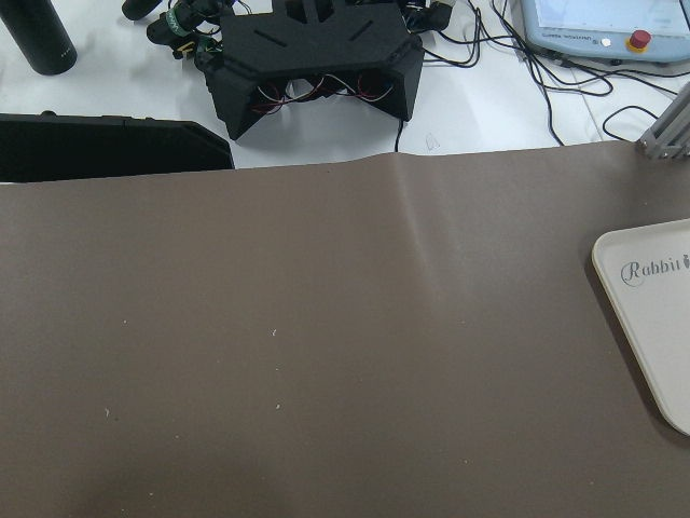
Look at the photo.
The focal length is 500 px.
**Question:** What is the distance between the camera and point (x=392, y=248)?
**Answer:** 541 millimetres

**Question:** which is nearer, point (x=463, y=59) or point (x=544, y=237)
**Answer:** point (x=544, y=237)

**Question:** Find the depth of point (x=398, y=27).
**Answer:** 663 millimetres

**Question:** Along the viewing direction, how far away is point (x=541, y=100)?
**Answer:** 792 millimetres

**Question:** Estimate the real-world distance between point (x=413, y=40) and point (x=392, y=248).
**Answer:** 308 millimetres

**Question:** Please determine how far apart point (x=544, y=237) and point (x=565, y=118) are.
**Answer:** 320 millimetres

